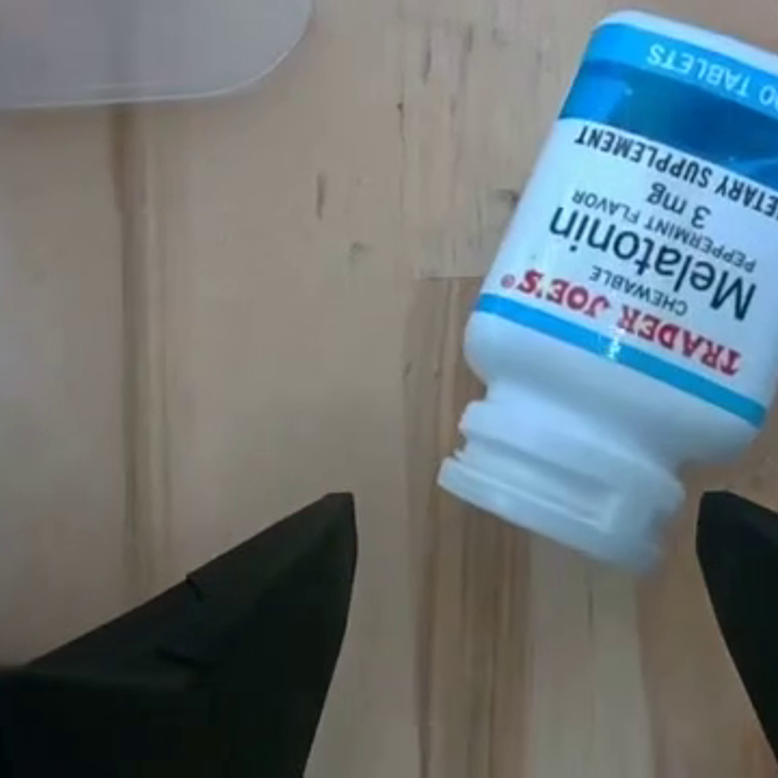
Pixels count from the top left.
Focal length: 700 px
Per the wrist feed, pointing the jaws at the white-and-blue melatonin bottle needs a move up.
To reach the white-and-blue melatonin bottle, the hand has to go right.
